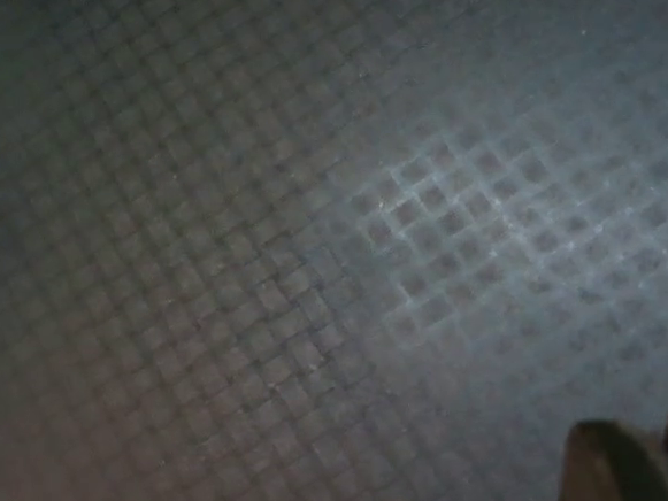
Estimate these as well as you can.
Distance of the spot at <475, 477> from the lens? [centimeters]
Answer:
33.5 centimeters, roughly.
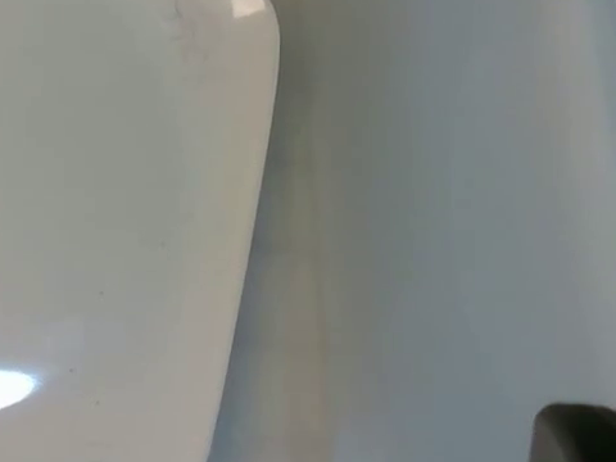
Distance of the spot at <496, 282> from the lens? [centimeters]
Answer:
40.0 centimeters, roughly.
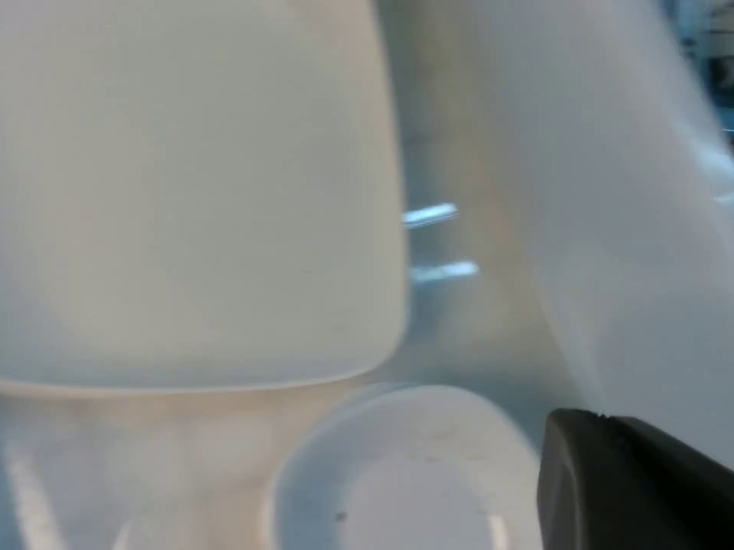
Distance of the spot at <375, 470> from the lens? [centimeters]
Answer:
30.4 centimeters, roughly.
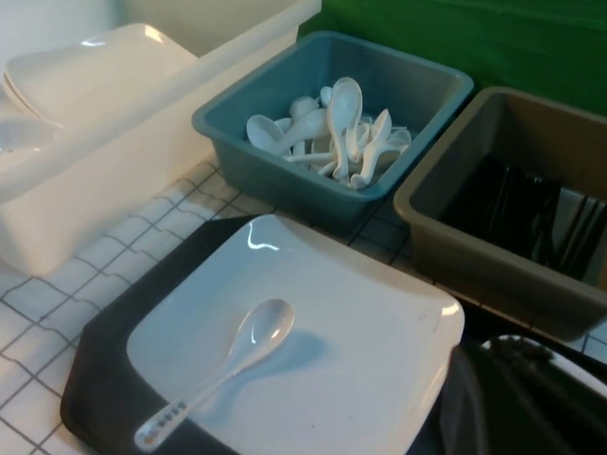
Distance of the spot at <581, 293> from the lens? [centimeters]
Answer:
48.4 centimeters, roughly.
